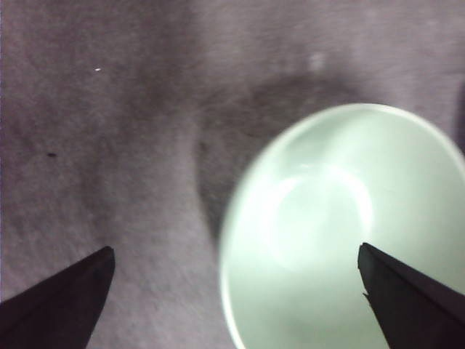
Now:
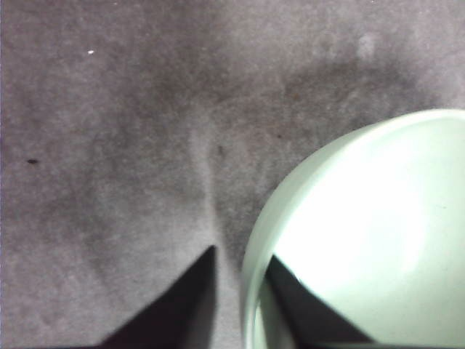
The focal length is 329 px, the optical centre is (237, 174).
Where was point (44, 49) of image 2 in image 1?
[62, 68]
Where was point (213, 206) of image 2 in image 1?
[198, 192]
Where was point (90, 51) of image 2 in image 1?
[97, 69]
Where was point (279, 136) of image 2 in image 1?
[250, 134]
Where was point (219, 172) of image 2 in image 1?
[202, 164]
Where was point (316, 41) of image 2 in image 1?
[275, 59]
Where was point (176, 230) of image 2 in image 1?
[167, 211]
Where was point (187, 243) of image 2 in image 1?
[177, 223]
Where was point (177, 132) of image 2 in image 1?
[167, 131]
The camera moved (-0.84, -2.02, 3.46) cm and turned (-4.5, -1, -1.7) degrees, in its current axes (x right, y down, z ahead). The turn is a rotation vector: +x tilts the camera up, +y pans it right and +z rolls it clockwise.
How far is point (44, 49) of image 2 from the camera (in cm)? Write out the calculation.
Same point in image 1: (62, 68)
Lens distortion: small
Corrected for the turn = (62, 68) rotated by (4.5, 1, 1.7) degrees = (68, 35)
Shift in x = 68 - 44 = 24 px
Pixels from centre = 68 - 237 = -169 px
Depth = (focal length * move right - pixels from centre * move ahead) / shift = (329 * (-0.84) - (-169) * 3.46) / 24 = (-276.36 - (-584.74)) / 24 = 308.38 / 24 = 12.8 cm
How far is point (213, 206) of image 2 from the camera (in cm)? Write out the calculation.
Same point in image 1: (198, 192)
Lens distortion: small
Corrected for the turn = (198, 192) rotated by (4.5, 1, 1.7) degrees = (204, 165)
Shift in y = 165 - 206 = -41 px
Pixels from centre = 165 - 174 = -9 px
Depth = (focal length * move down - pixels from centre * move ahead) / shift = (329 * (-2.02) - (-9) * 3.46) / (-41) = (-664.58 - (-31.14)) / (-41) = -633.44 / (-41) = 15.4 cm
